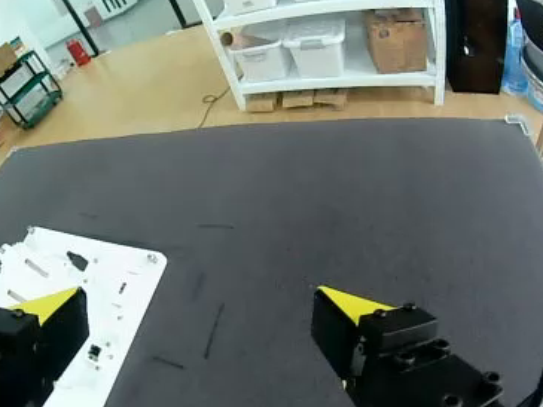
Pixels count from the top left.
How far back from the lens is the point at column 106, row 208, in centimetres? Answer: 42.7 centimetres
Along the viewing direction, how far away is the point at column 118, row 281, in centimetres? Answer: 33.3 centimetres
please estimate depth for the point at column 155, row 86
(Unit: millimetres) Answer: 2133 millimetres
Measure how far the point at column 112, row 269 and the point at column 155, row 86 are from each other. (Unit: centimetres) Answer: 213.7 centimetres
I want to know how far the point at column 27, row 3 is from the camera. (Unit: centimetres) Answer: 240.4 centimetres
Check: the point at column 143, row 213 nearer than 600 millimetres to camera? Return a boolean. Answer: true
